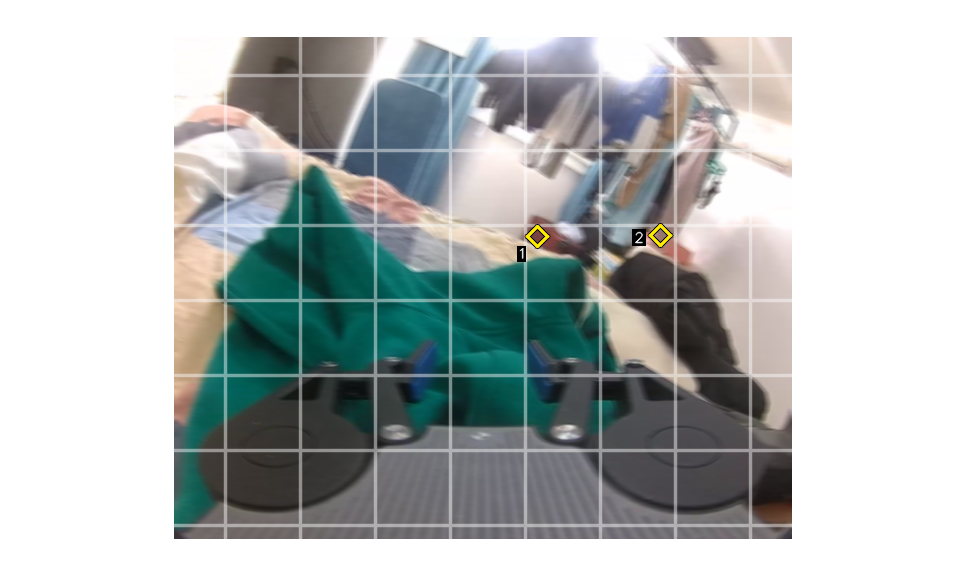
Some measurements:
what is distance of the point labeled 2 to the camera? approx. 153 cm
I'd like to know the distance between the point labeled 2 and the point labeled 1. approx. 105 cm
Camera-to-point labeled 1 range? approx. 236 cm
